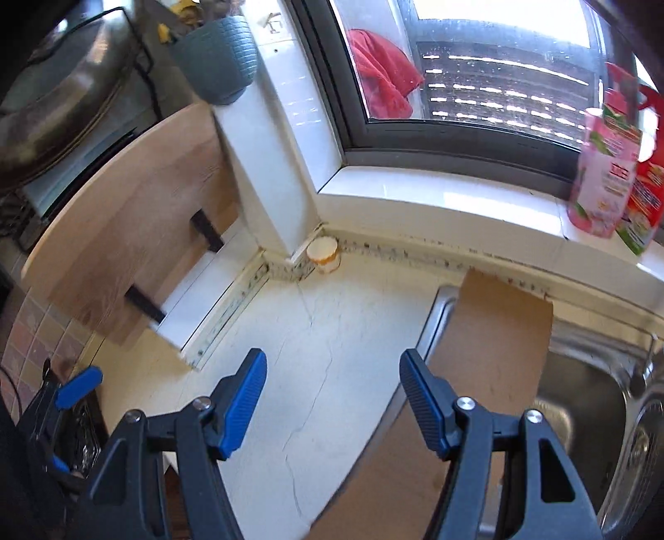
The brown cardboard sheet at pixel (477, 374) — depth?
Approximately 0.281m.
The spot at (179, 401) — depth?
Approximately 0.384m.
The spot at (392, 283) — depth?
Approximately 0.425m.
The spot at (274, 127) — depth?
Approximately 0.345m.
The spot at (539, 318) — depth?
Approximately 0.292m.
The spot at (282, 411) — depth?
Approximately 0.335m.
